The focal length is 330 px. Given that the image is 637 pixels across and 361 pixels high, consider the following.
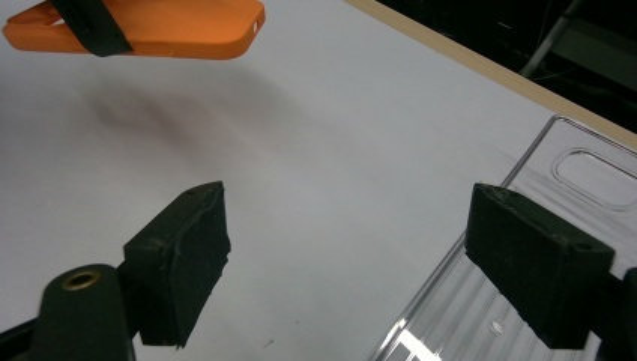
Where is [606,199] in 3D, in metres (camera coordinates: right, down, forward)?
(0.256, 0.016, 0.286)

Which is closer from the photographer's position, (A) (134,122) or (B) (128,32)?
(B) (128,32)

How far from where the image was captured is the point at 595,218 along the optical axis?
267mm

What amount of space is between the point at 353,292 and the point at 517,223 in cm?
14.3

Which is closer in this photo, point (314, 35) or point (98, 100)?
point (98, 100)

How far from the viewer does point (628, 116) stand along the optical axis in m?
1.521

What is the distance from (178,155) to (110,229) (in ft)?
0.241

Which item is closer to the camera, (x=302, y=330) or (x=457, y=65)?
(x=302, y=330)

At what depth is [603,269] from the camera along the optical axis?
64 millimetres

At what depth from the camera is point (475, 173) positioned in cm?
28.6

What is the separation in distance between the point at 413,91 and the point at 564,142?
161mm

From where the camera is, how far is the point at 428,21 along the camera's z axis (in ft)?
6.047

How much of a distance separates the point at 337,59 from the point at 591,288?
0.354 metres

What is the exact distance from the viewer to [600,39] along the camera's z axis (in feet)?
4.153

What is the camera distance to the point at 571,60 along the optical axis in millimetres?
1360

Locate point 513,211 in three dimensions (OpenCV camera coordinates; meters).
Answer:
(0.047, 0.007, 0.078)

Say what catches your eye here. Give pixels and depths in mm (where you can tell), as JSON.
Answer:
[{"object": "orange phone case", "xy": [173, 29], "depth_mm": 198}, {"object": "clear ribbed plastic tray", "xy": [577, 173]}]

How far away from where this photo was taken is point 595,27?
49.74 inches
